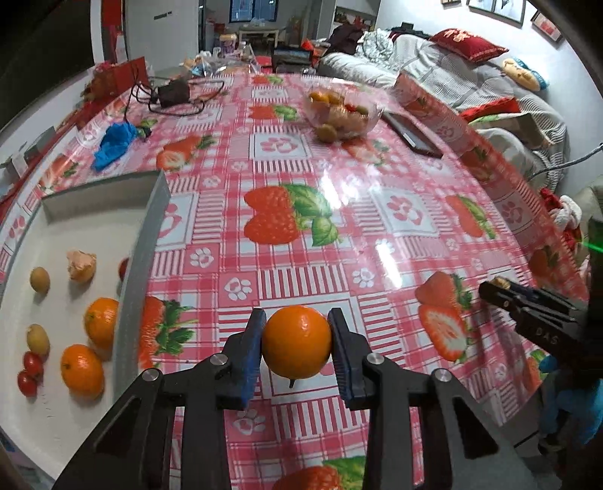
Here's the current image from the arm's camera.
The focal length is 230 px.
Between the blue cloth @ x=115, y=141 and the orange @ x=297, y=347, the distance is 0.396 metres.
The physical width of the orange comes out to 0.034 metres.
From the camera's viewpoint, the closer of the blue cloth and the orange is the orange.
